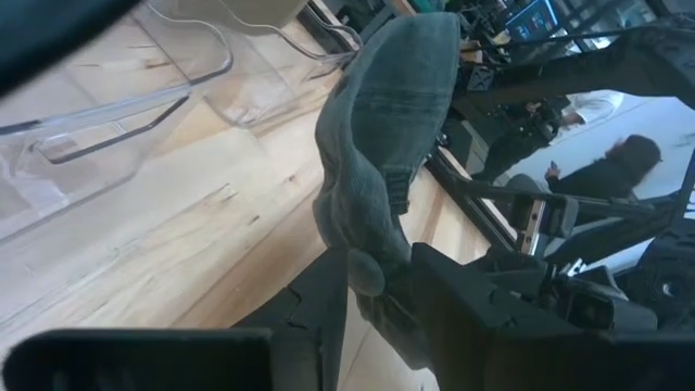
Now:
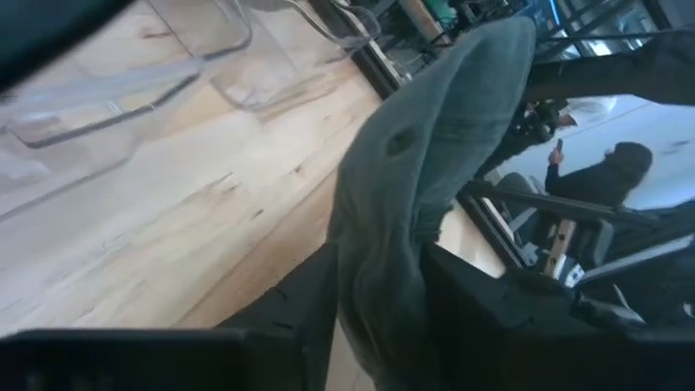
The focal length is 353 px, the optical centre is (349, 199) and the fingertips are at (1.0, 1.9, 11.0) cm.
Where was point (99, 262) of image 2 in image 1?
[111, 264]
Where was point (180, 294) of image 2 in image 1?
[183, 292]
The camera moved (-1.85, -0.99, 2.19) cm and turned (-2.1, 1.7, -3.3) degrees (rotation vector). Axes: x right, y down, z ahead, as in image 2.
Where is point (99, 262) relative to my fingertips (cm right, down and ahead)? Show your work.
In image 1: (111, 264)
Lens distortion: small
Corrected for the turn = (111, 264) rotated by (2.1, -1.7, 3.3) degrees = (94, 238)
Parallax in y = 238 − 262 = -24 px
Pixels from centre = 238 − 199 = 39 px
Depth = (focal length × move down − pixels from centre × move ahead) / parallax = (353 × (-0.99) − 39 × 2.19) / (-24) = (-349.47 − 85.41) / (-24) = -434.88 / (-24) = 18.1 cm
Right of the camera ≈ -13.0 cm
Down from the camera ≈ 3.3 cm
Offset = (right, down, depth) − fingertips = (-13.0, 3.3, 18.1) − (1.0, 1.9, 11.0) = (-14.0, 1.4, 7.1) cm
Between the fingers? no
